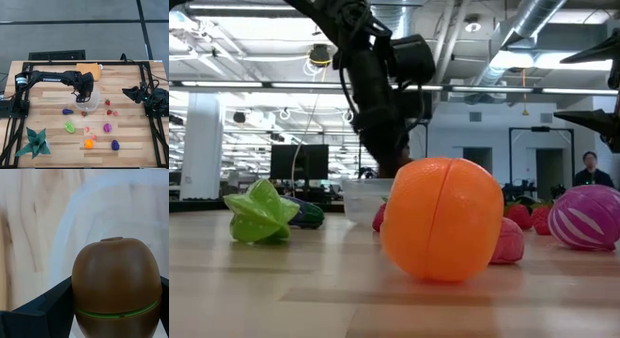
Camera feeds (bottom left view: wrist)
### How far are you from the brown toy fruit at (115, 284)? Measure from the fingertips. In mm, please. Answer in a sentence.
Measured from the fingertips, the brown toy fruit at (115, 284) is 40 mm away.

